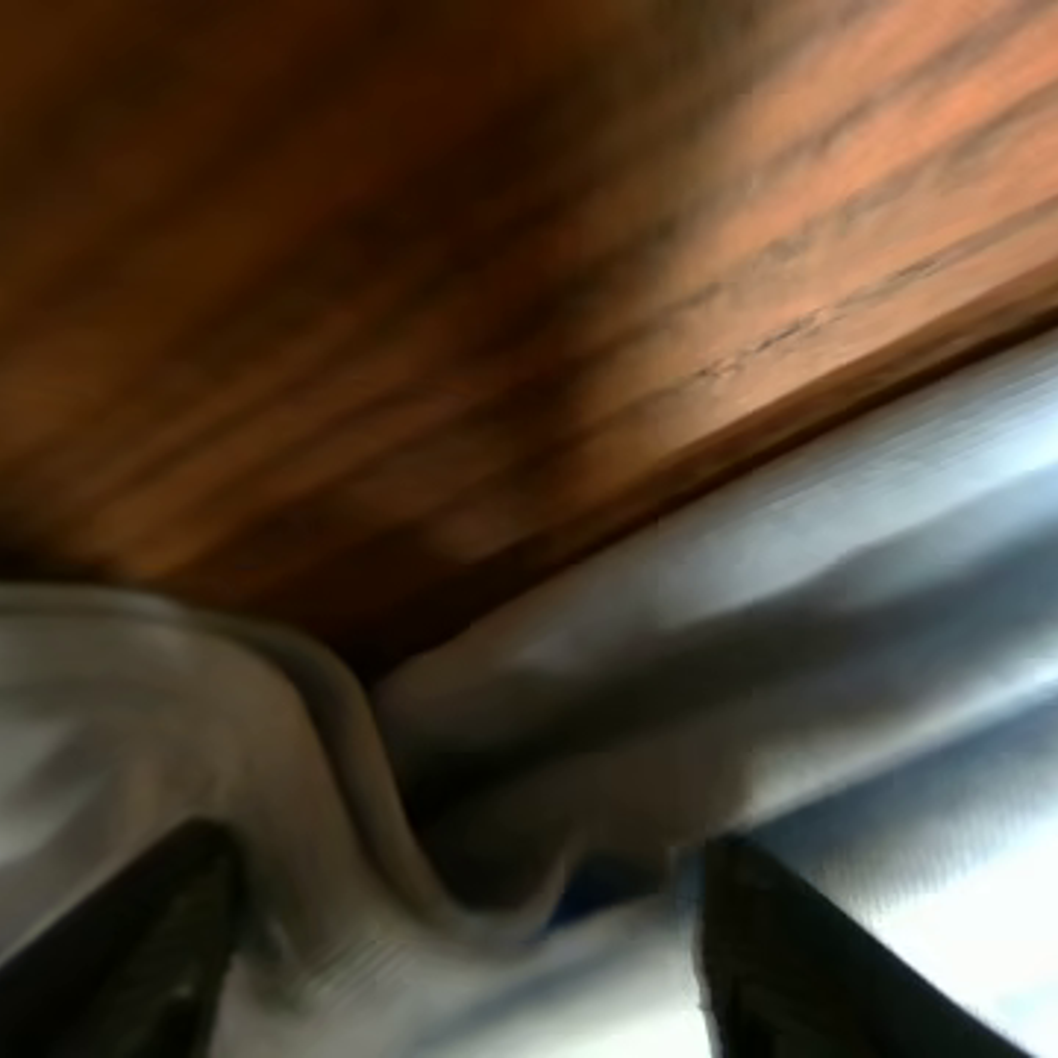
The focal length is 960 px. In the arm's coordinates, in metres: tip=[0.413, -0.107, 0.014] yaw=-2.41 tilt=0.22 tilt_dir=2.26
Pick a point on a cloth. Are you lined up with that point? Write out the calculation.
Cloth: at (994, 659)
Going straight down, the gripper lands at: (464, 869)
Error right in the picture: about 0.045 m
Error up in the picture: about 0.028 m
Picture right, in the arm's axes = (cos(yaw), sin(yaw)) = (cos(-2.41), sin(-2.41)) = (-0.744, -0.668)
Picture up, in the arm's axes = (-sin(yaw), cos(yaw)) = (0.668, -0.744)
Move = error right * picture right + error up * picture up = 0.045 * (-0.744, -0.668) + 0.028 * (0.668, -0.744) = (-0.015, -0.051) m
Goal = tip + move = (0.413, -0.107) + (-0.015, -0.051) = (0.398, -0.158) m
Length of the move = sqrt((-0.015)^2 + (-0.051)^2) = 0.053 m
Lined up (within 0.02 m)? 0.053 >= 0.02, so no
